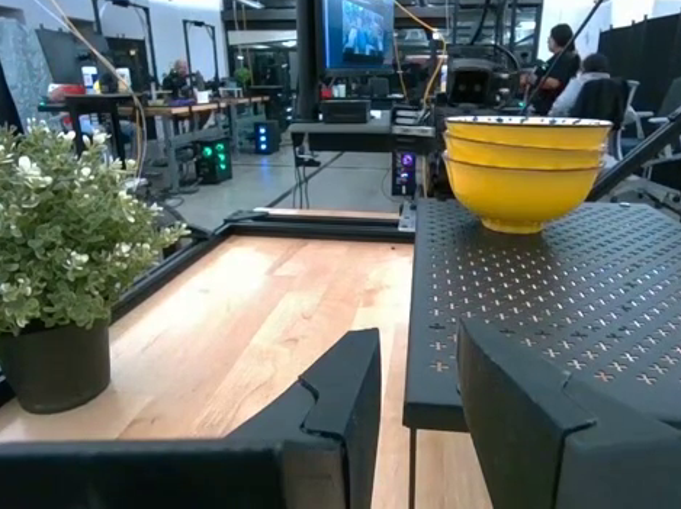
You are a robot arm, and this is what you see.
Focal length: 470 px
If you stood opposite the camera facing the lens, which side is the potted plant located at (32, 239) on, right or left?
right
Which half of the photo could be discarded by mistake without losing the potted plant, right or left?
right
